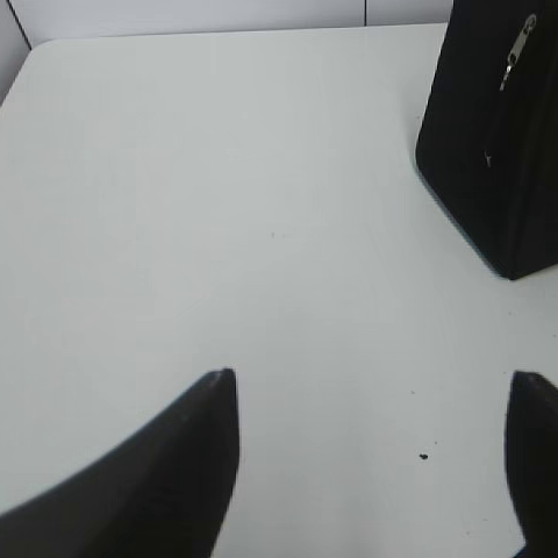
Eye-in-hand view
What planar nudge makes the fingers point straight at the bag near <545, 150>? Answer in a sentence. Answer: Shift 10.6 cm right and 1.5 cm up.
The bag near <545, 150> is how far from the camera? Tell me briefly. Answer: Close to 34.3 cm.
